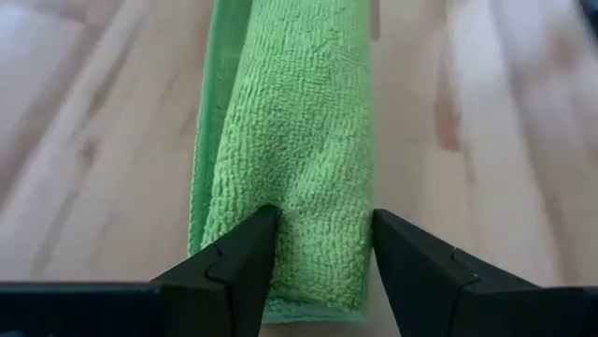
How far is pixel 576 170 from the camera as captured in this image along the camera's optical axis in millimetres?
153

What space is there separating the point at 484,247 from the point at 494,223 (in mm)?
13

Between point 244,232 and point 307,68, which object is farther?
point 307,68

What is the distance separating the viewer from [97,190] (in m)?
0.092

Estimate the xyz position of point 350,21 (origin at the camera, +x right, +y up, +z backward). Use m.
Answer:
(0.021, 0.065, -0.130)

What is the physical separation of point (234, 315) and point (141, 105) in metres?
0.081

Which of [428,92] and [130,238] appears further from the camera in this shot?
[428,92]

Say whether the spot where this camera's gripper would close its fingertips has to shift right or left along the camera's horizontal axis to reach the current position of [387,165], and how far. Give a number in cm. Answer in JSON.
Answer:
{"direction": "right", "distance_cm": 2.5}

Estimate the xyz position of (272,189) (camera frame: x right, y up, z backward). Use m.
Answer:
(-0.010, -0.006, -0.105)

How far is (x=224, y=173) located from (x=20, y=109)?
68mm

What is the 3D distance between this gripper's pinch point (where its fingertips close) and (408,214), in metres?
0.032

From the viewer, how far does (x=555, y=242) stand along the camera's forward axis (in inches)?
5.16

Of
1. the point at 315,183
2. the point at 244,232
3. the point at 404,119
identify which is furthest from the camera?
the point at 404,119

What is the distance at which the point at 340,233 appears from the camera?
10.2 cm

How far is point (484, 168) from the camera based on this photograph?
0.135 metres

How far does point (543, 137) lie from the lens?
0.155m

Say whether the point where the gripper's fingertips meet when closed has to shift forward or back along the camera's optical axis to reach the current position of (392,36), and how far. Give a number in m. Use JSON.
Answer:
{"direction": "forward", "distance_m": 0.045}

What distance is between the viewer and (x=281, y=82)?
0.376 ft

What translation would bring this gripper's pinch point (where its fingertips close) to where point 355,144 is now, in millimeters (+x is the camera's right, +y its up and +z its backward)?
(10, 29, -3)

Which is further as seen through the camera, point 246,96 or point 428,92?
point 428,92

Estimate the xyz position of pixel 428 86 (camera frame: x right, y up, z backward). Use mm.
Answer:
(61, 41, -146)

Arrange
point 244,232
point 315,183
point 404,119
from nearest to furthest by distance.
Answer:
point 244,232 → point 315,183 → point 404,119

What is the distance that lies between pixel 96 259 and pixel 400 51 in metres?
0.153

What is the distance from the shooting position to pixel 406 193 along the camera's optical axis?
0.120 metres

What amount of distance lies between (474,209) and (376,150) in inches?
1.91

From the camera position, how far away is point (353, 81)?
122 mm
